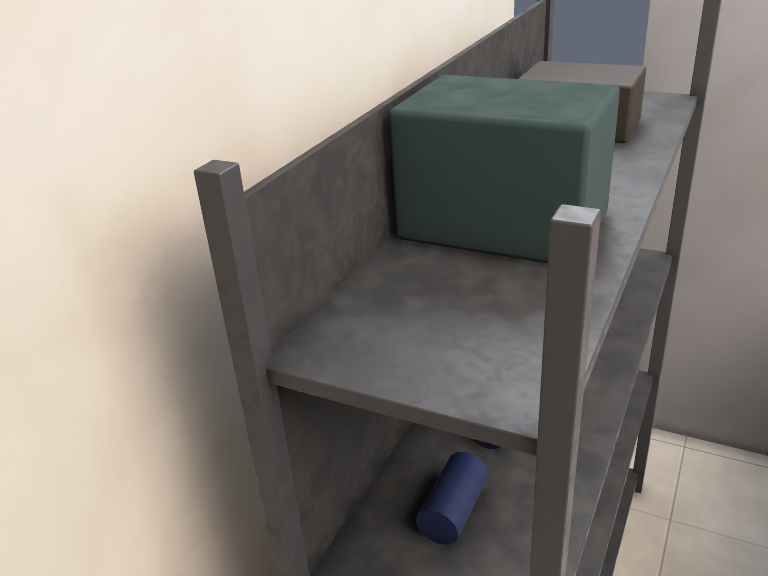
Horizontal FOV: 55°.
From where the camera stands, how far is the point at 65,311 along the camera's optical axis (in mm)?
755

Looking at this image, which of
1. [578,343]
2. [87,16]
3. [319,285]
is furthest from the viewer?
[319,285]

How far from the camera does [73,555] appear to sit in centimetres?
82.6

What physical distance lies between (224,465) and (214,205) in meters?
0.537

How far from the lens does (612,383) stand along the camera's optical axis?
126.5 centimetres

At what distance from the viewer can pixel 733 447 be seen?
213.9cm

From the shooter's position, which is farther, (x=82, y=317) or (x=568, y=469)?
(x=82, y=317)

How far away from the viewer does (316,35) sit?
1088 millimetres

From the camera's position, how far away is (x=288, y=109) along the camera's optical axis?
3.463 ft

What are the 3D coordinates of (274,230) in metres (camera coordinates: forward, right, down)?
(0.745, -0.112, -0.059)

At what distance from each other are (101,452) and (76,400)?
0.271 feet

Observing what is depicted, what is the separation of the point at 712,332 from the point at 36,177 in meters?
1.801

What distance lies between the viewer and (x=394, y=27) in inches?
51.64

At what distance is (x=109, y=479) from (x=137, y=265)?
255mm

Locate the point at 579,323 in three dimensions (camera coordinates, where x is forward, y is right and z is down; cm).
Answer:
(54.6, 14.6, 2.7)

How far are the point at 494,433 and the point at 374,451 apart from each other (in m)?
0.460

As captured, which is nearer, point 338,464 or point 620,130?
point 338,464

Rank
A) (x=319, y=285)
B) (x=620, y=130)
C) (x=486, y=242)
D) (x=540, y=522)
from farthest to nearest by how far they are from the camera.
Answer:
(x=620, y=130) → (x=486, y=242) → (x=319, y=285) → (x=540, y=522)

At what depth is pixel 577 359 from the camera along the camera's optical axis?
0.562 meters

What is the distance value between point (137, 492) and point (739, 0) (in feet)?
5.102

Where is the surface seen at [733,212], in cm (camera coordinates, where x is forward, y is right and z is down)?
(181.5, 86.9, -18.8)

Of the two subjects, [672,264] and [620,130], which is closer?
[620,130]

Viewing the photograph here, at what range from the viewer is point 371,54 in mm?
1252
